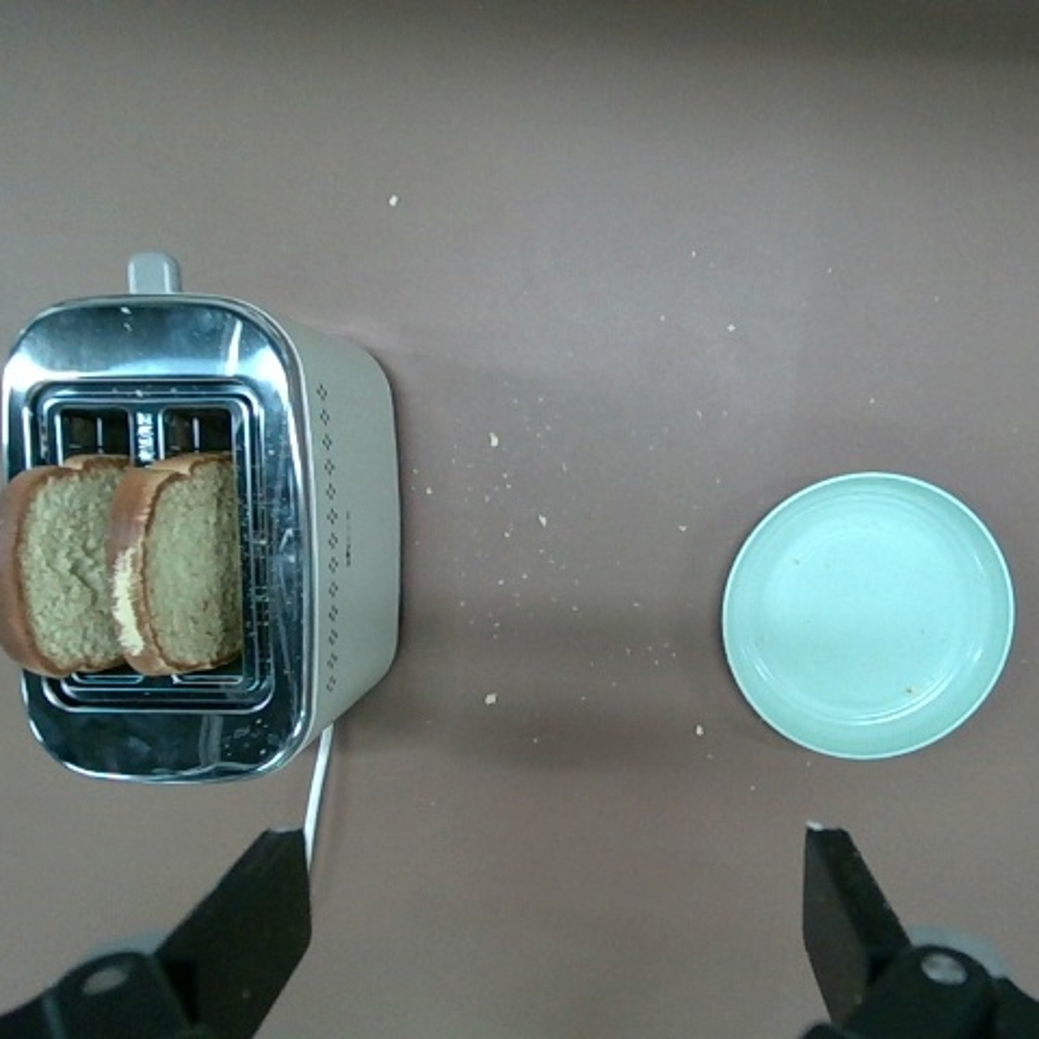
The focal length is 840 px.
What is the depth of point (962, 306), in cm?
57.3
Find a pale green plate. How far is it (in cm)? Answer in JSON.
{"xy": [869, 607], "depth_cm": 58.8}
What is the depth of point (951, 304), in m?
0.573
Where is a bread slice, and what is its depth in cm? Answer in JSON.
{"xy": [46, 546], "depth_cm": 38.6}
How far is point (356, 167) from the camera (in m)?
0.574
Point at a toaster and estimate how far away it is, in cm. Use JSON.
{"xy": [152, 373], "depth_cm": 40.8}
